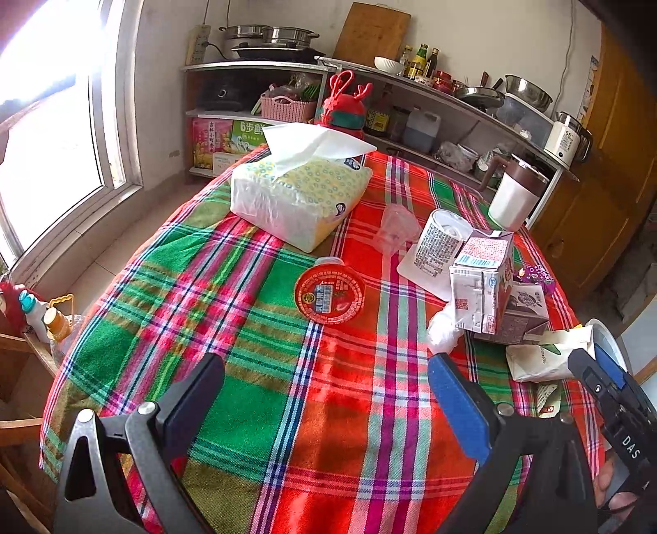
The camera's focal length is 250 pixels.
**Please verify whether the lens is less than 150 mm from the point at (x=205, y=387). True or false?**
true

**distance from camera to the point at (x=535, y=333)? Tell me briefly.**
The point at (x=535, y=333) is at a depth of 155 mm.

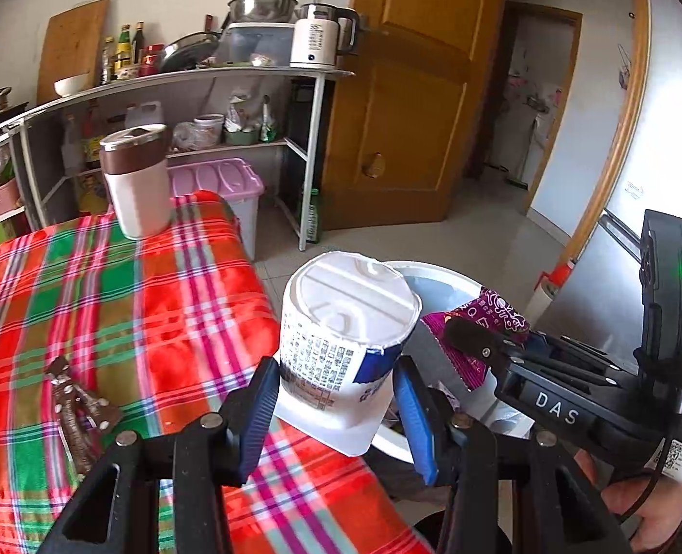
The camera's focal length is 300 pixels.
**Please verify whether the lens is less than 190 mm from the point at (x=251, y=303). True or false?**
false

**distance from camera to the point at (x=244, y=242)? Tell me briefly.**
The point at (x=244, y=242) is at a depth of 1007 mm.

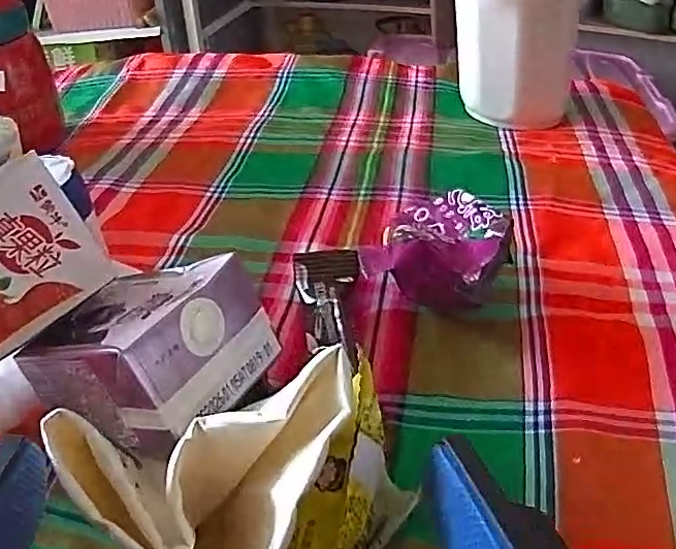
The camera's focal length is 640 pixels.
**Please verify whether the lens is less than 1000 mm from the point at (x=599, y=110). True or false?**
true

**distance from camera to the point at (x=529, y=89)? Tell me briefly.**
The point at (x=529, y=89) is at a depth of 374 mm.

